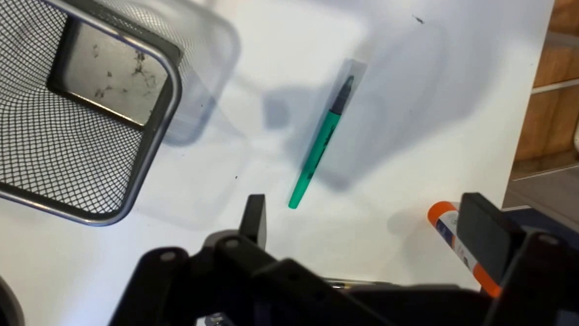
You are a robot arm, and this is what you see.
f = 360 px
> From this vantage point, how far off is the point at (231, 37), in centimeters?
approx. 25.9 centimeters
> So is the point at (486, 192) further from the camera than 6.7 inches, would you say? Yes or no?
yes
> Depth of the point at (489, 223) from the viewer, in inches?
approx. 5.2 inches
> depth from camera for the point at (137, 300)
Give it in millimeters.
approx. 90 millimeters
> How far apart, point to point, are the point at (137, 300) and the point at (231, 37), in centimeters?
approx. 21.0 centimeters
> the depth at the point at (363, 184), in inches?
approx. 12.5 inches
